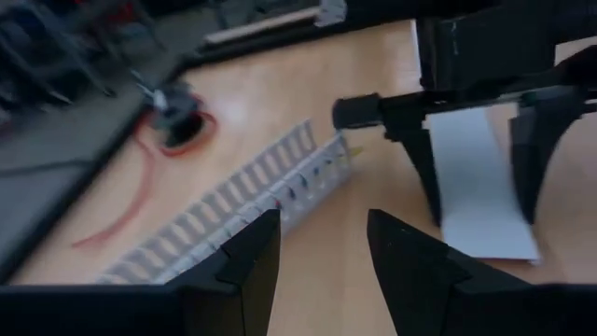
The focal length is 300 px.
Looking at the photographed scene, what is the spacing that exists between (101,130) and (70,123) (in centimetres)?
56.2

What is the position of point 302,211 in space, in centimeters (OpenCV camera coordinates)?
(0.1, 3.5, 26.0)

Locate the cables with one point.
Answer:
(302, 183)

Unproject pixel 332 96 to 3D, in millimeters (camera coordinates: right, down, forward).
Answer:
(40, -95, 386)

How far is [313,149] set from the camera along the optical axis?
306 millimetres

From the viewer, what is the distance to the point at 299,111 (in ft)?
1.252

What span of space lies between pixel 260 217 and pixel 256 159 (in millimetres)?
170

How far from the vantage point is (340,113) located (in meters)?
0.209

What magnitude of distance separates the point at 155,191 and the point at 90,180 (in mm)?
123

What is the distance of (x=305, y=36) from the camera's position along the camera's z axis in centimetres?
53.2

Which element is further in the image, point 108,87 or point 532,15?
point 108,87

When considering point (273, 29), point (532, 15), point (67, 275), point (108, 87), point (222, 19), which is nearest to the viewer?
point (532, 15)

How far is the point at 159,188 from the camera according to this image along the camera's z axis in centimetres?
34.9

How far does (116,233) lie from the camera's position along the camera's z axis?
1.028 feet

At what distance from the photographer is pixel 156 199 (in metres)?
0.336

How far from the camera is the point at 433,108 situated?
0.194 metres

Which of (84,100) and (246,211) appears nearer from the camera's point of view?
(246,211)

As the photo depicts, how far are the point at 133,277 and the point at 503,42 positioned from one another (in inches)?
11.26
